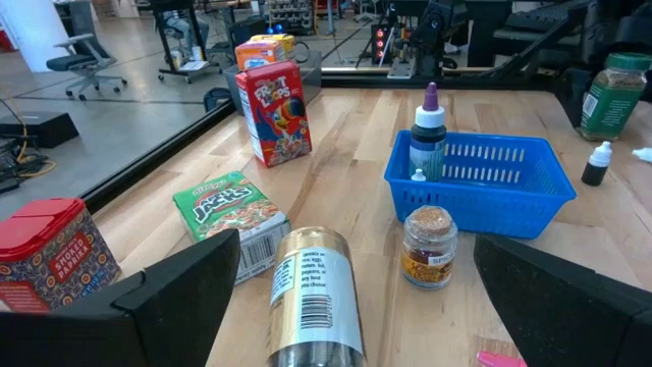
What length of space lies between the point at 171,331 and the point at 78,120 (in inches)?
163.81

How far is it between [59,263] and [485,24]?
109.6 cm

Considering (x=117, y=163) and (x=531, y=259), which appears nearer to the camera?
(x=531, y=259)

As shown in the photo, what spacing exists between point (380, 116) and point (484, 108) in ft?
0.696

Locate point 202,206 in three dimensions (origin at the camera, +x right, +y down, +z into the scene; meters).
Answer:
(-0.138, 0.023, 0.358)

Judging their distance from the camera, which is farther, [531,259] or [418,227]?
[418,227]

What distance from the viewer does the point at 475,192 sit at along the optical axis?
31.6cm

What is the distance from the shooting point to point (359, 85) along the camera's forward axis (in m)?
0.814

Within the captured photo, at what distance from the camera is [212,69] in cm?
394.3

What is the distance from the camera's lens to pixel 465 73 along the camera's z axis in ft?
2.626

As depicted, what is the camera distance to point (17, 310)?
258mm

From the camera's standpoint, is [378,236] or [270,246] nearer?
[270,246]

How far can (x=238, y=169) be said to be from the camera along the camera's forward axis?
1.708 ft

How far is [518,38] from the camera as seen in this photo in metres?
0.892

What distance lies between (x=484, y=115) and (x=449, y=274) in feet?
1.436

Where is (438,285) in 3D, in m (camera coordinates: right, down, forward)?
(0.099, 0.090, 0.296)

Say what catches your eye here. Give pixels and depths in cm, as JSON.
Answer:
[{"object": "little spice pot", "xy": [428, 245], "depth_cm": 27.7}, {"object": "tin can", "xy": [310, 296], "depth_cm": 22.1}]

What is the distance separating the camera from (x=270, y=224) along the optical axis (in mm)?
322
